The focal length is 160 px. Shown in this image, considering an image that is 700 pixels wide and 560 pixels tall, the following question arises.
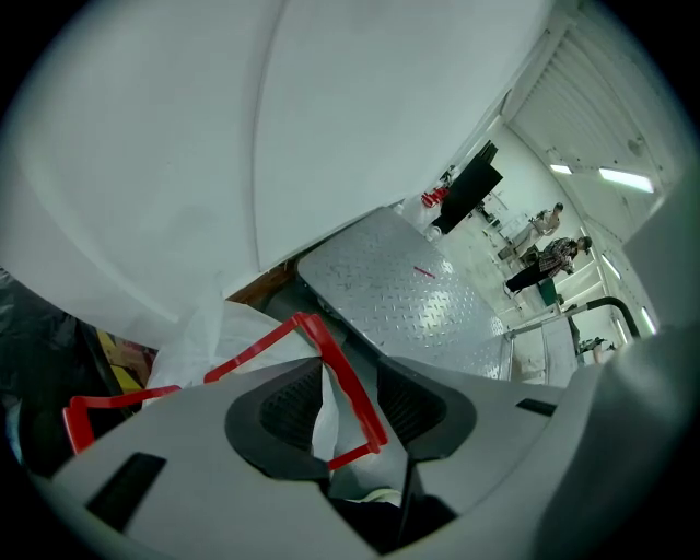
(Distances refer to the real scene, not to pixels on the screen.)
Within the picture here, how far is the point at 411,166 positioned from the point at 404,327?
2.538 feet

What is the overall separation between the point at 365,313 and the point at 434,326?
27.5 cm

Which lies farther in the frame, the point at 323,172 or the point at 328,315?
the point at 328,315

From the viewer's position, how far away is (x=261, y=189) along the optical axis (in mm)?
259

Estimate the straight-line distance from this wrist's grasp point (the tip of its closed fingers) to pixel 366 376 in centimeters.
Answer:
55.0

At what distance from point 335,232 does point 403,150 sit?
1.372 feet

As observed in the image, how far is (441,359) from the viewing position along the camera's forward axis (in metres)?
0.49

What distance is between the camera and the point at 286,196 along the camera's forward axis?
0.32m

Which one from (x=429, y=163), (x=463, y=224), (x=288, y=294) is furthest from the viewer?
(x=463, y=224)

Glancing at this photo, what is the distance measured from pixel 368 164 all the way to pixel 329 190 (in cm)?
15.9

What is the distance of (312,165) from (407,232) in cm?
59.7

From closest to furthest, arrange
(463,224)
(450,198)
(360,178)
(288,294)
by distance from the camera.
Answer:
(360,178), (288,294), (450,198), (463,224)

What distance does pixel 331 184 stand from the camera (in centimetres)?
40.1

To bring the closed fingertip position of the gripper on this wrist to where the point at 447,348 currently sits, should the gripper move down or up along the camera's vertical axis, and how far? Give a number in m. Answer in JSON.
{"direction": "down", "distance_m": 0.193}

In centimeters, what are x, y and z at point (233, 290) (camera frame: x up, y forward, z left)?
(-2.9, 40.9, 32.2)

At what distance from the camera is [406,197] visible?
3.609 ft

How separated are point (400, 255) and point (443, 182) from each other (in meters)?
2.54

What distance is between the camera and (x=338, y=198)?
481 millimetres

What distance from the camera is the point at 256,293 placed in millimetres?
518

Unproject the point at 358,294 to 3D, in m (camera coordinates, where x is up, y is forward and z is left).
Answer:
(-0.046, 0.506, -0.029)

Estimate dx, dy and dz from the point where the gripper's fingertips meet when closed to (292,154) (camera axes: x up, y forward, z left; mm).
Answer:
(278, 137, 108)

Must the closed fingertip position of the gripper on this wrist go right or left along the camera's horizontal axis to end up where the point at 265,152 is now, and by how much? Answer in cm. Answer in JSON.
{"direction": "left", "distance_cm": 13.9}

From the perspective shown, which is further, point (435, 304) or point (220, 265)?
point (435, 304)

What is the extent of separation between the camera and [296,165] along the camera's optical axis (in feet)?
0.90

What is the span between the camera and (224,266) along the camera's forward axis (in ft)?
1.06

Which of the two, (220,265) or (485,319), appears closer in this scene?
(220,265)

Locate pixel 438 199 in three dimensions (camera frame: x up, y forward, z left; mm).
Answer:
(709, 1272, -785)
